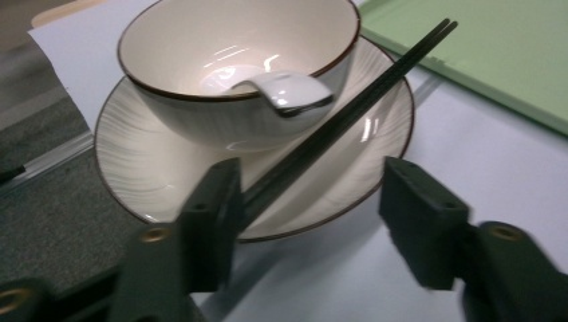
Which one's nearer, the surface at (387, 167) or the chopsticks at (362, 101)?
The surface at (387, 167).
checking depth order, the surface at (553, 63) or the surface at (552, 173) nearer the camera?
The surface at (552, 173).
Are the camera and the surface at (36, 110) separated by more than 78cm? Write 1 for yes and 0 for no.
1
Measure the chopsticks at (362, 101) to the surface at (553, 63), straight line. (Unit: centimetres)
Around 18.2cm.
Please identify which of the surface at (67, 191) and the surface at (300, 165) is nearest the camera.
The surface at (300, 165).
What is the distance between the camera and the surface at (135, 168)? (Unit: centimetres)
Around 16.7cm.
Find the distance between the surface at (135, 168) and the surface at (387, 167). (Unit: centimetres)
Around 14.1cm.
